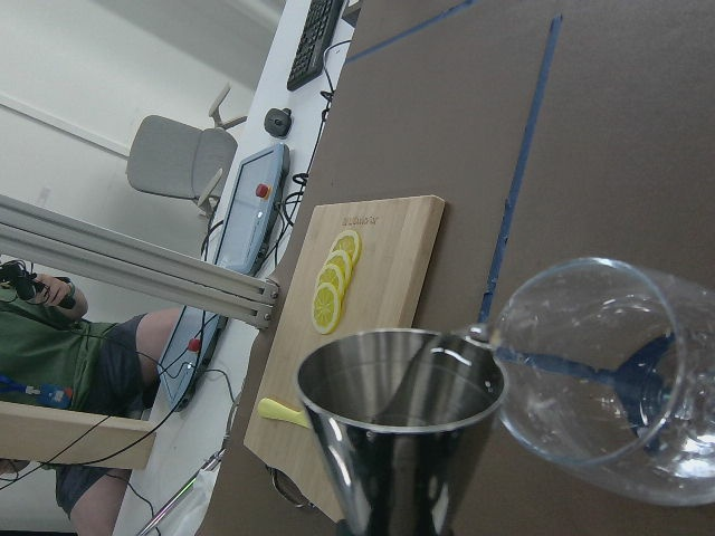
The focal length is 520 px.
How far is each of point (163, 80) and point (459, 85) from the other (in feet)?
7.639

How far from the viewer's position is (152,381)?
1525 mm

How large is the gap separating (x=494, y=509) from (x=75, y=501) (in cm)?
138.7

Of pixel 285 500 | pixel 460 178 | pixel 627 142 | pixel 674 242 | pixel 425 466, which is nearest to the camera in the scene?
pixel 425 466

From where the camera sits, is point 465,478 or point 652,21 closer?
point 465,478

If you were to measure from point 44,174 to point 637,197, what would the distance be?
2.481 metres

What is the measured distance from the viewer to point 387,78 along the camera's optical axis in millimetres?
697

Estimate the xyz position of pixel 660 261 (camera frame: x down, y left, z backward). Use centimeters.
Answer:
(-0.6, -19.9, -34.1)

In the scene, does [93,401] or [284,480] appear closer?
[284,480]

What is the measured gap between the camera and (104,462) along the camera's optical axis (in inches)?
47.26

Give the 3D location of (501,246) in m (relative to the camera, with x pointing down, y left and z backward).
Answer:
(-0.022, -0.124, -0.452)

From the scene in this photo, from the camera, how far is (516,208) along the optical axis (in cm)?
45.1

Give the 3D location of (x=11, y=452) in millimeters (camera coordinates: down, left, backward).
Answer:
(388, 738, -1100)

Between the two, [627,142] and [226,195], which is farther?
[226,195]

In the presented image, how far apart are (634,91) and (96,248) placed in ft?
1.864

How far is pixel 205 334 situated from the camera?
1.125 m

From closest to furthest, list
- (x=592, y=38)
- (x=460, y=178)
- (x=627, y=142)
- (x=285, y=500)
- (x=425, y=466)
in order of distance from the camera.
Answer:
(x=425, y=466), (x=627, y=142), (x=592, y=38), (x=460, y=178), (x=285, y=500)

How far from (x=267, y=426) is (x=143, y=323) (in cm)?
99.0

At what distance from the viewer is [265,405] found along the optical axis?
637mm

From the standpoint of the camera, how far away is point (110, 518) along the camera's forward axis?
52.86 inches

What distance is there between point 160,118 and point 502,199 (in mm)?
2122

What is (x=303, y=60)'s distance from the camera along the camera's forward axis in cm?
121.7

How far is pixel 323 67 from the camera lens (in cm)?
114.8
